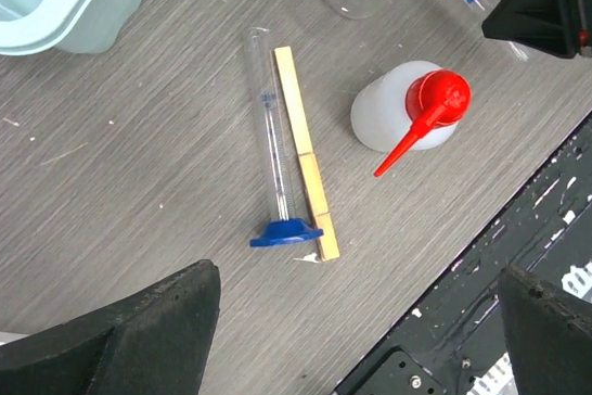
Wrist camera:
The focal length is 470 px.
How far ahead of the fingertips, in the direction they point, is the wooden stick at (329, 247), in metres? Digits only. 0.146
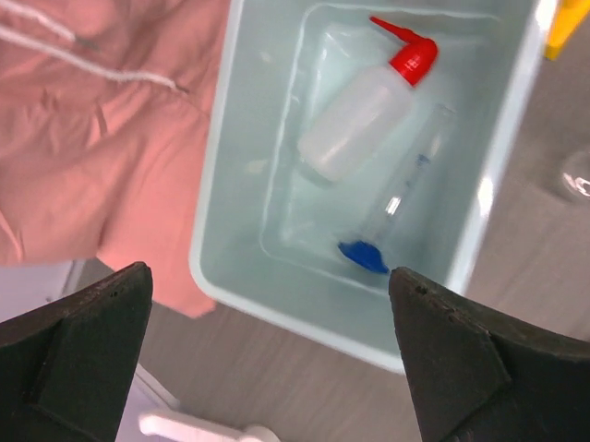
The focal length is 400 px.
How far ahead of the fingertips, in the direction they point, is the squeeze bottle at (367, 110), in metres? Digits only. 0.230
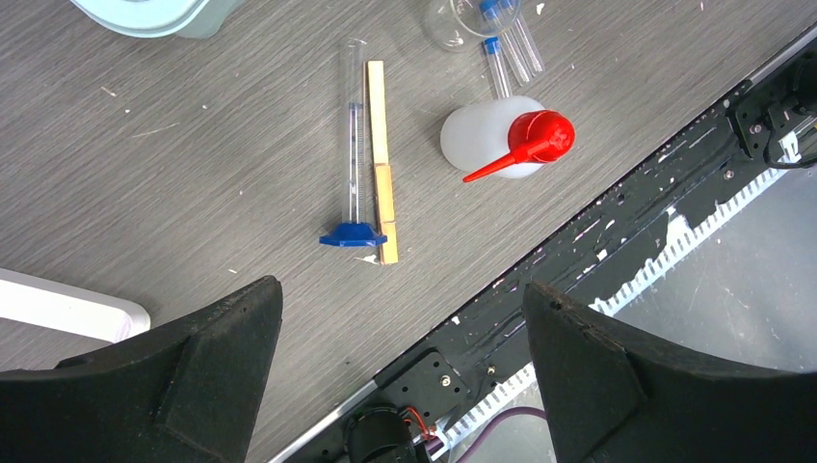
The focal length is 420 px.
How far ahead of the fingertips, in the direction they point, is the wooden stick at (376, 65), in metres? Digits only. 0.249
